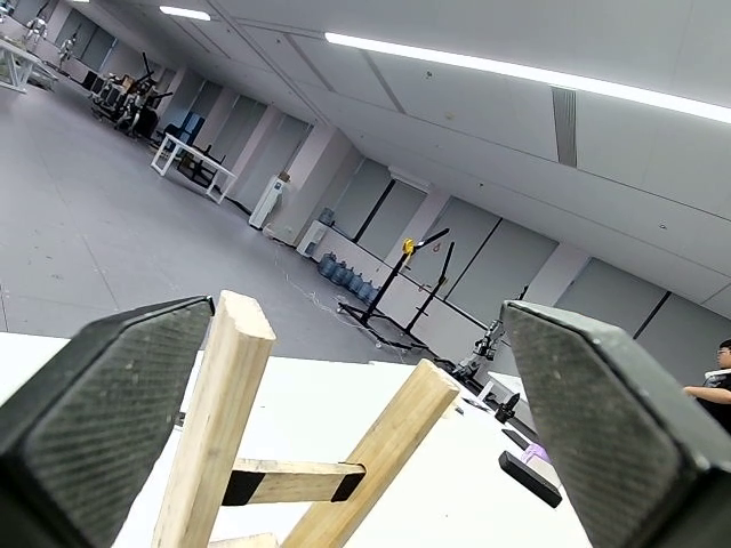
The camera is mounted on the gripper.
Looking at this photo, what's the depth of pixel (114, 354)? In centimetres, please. 5.8 centimetres.
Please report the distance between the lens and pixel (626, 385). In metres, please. 0.054 metres.
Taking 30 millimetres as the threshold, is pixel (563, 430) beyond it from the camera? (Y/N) Y.
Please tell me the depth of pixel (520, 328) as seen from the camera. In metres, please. 0.087 metres.
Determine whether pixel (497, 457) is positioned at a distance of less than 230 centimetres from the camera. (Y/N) Y.
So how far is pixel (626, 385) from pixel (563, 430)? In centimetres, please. 1.9 centimetres.
